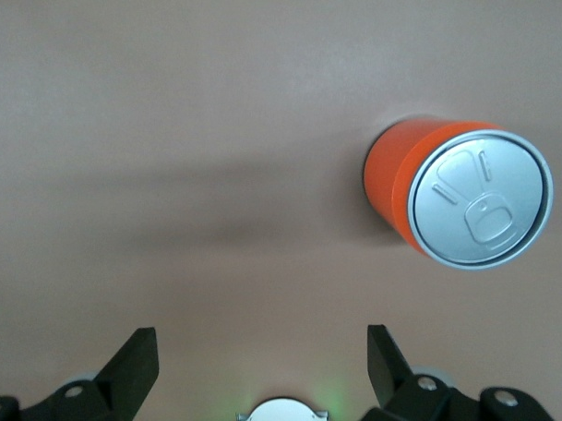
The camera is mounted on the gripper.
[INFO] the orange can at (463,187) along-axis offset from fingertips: 9.5 in.
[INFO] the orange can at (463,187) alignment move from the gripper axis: 8.4 in to the right and 1.8 in up.
